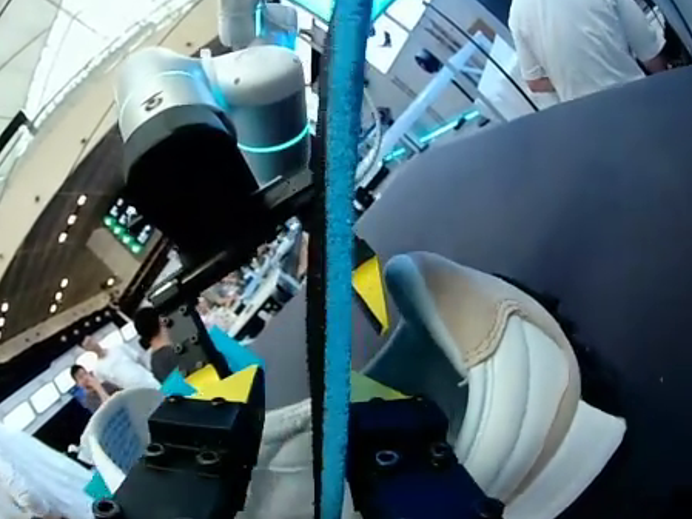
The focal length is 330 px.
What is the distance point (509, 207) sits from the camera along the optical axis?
0.305m

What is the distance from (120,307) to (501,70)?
7473 millimetres

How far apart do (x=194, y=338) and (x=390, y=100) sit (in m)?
5.122

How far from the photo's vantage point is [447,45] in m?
2.852

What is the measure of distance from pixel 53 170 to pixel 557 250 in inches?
247.74

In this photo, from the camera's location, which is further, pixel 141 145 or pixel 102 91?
pixel 102 91

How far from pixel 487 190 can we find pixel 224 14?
53.9 cm

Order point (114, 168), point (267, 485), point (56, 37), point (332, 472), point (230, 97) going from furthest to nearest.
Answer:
1. point (114, 168)
2. point (56, 37)
3. point (230, 97)
4. point (267, 485)
5. point (332, 472)

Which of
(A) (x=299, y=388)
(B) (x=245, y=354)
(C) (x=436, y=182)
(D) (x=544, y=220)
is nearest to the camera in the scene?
(D) (x=544, y=220)

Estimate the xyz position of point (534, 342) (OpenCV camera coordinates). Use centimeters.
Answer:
(5.6, 2.5, 8.3)

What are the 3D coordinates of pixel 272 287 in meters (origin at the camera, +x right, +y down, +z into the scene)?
(-0.491, 0.188, 2.139)

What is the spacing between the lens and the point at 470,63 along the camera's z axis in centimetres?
223.7

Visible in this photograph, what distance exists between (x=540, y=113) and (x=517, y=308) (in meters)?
0.407

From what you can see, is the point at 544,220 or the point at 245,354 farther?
the point at 245,354

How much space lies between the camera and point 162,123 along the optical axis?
13.7cm

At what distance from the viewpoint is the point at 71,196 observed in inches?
173.23

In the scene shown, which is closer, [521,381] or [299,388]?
[521,381]

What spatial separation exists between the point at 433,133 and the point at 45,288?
8.220 m

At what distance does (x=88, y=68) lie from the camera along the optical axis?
342.2cm

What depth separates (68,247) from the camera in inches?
193.32

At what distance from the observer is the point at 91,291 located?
5643 mm

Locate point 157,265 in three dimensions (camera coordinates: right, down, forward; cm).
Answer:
(-391.2, 16.7, 602.6)

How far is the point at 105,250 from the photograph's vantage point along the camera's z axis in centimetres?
547.6
